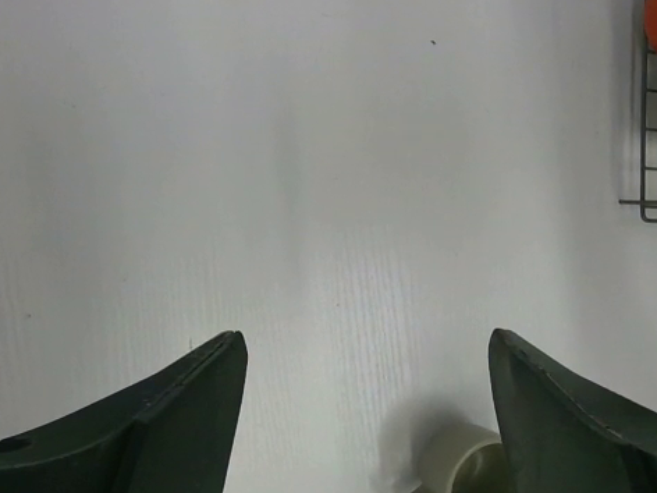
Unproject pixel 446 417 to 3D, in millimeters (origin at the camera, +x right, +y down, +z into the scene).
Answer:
(84, 122, 380)

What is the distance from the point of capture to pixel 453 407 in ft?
1.25

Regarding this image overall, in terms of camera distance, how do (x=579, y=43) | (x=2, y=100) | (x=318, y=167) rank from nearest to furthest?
(x=2, y=100)
(x=318, y=167)
(x=579, y=43)

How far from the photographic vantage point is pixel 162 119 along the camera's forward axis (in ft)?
1.06

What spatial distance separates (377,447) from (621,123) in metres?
0.32

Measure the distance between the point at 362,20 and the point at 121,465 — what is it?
34.0 cm

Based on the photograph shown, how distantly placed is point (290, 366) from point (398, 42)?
227 mm

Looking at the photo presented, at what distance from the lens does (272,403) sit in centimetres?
34.1

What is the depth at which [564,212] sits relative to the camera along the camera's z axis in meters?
0.41

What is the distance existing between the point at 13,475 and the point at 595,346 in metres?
0.45

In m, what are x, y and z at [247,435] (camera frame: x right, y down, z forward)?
(-0.051, 0.118, 0.336)

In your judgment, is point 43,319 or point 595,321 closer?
point 43,319

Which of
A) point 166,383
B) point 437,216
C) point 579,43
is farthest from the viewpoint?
point 579,43

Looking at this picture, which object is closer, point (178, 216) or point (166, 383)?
point (166, 383)

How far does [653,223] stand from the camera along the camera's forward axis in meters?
0.44

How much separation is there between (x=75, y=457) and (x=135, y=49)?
11.67 inches

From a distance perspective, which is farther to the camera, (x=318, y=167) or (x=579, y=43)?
(x=579, y=43)

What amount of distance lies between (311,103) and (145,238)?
0.13 meters

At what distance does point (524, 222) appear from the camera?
0.40 meters

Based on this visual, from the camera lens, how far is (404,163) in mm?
370

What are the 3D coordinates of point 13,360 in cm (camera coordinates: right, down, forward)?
(-16.9, 6.1, 29.8)

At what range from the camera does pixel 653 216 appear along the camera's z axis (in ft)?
1.45

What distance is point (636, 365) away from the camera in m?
0.44
